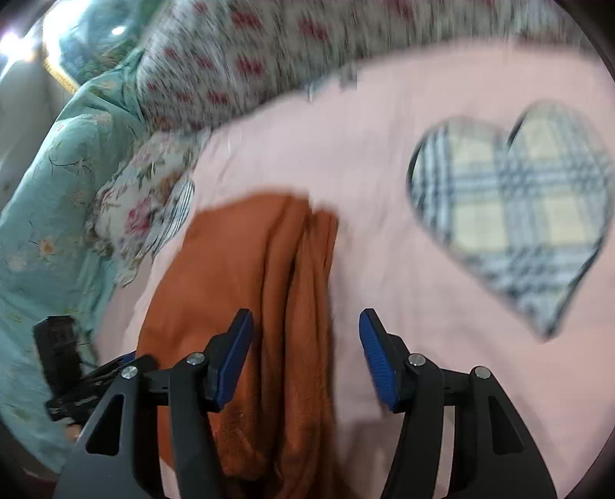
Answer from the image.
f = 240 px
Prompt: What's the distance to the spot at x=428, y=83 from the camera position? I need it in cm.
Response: approximately 19 cm

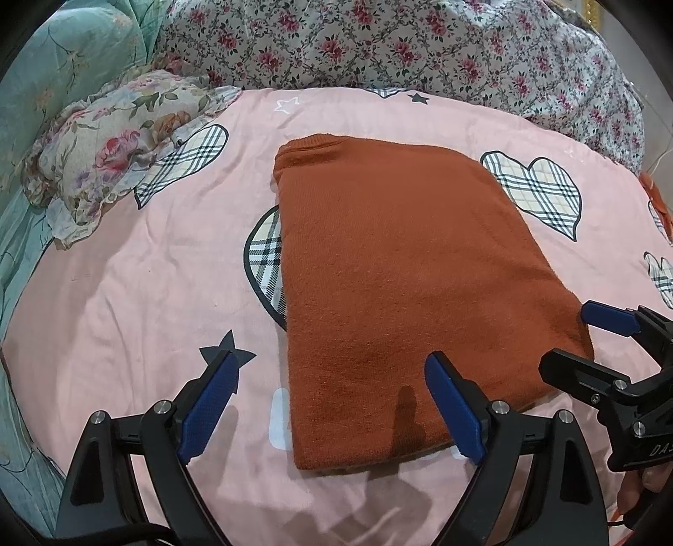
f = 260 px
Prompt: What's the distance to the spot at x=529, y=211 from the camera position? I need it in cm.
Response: approximately 28 cm

